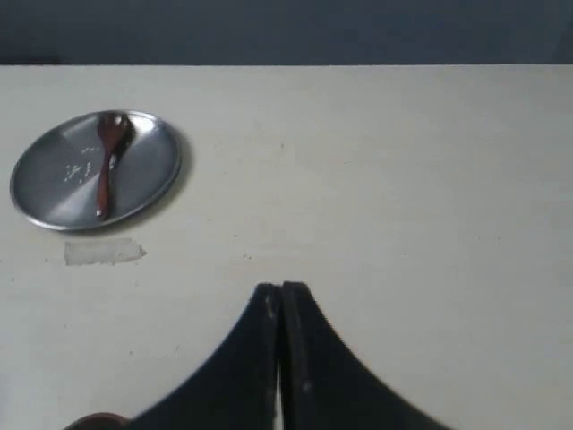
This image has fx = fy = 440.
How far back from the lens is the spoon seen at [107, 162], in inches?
22 inches
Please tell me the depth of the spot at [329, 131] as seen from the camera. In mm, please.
581 millimeters
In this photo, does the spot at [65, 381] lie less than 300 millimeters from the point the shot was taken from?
no
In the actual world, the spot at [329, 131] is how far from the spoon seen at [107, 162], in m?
0.28 meters
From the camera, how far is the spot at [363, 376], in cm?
7 centimeters
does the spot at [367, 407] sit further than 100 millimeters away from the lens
no
